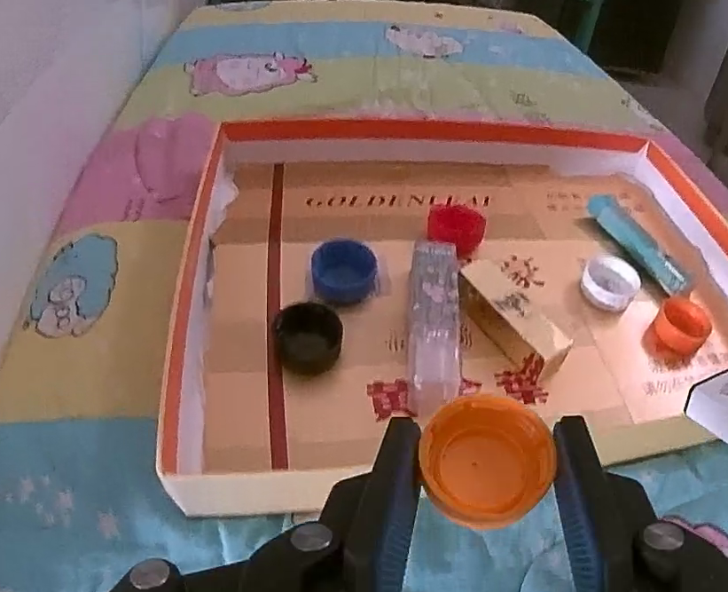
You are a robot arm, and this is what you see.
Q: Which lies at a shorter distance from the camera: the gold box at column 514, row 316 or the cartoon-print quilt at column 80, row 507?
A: the cartoon-print quilt
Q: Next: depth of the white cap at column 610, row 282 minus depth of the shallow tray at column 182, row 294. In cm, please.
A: ~4.9 centimeters
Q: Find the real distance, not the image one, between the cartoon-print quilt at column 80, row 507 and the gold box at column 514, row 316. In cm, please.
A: ~19.5 centimeters
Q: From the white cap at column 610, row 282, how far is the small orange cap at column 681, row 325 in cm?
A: ~4.5 centimeters
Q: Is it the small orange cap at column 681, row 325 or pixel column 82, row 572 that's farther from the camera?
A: the small orange cap at column 681, row 325
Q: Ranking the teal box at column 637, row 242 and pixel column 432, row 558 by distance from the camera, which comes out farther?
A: the teal box at column 637, row 242
